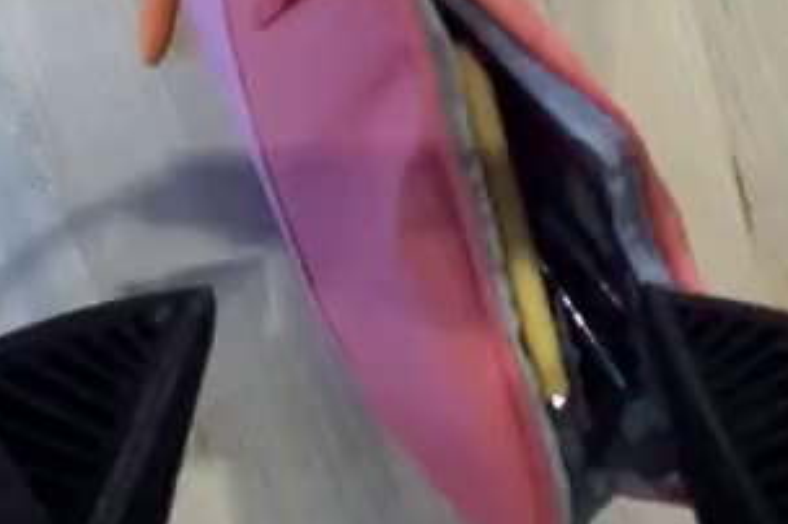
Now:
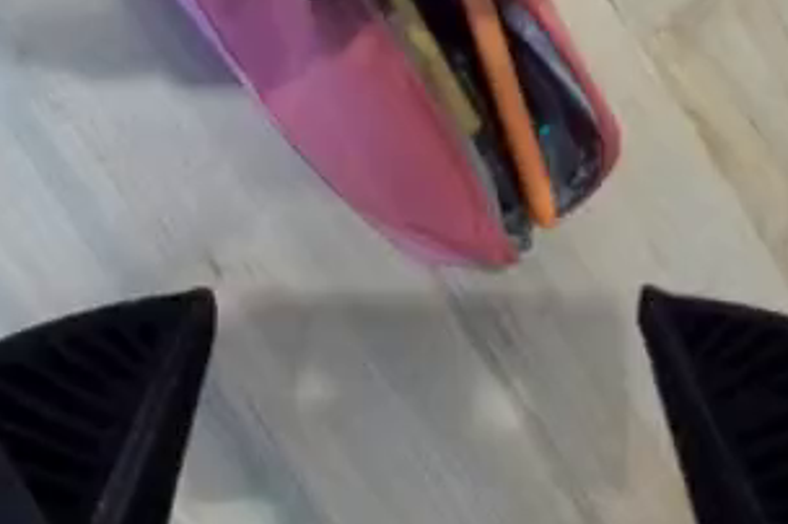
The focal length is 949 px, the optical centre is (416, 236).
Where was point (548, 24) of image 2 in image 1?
hidden
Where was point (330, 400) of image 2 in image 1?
out of view
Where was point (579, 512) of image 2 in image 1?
out of view
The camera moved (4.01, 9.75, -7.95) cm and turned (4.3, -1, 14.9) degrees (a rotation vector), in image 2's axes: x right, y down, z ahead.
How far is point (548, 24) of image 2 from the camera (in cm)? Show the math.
Same point in image 1: hidden, so can't triangulate
Depth ~ 33.6 cm
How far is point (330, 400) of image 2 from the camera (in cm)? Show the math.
Same point in image 1: out of view, so can't triangulate
Depth ~ 40.7 cm
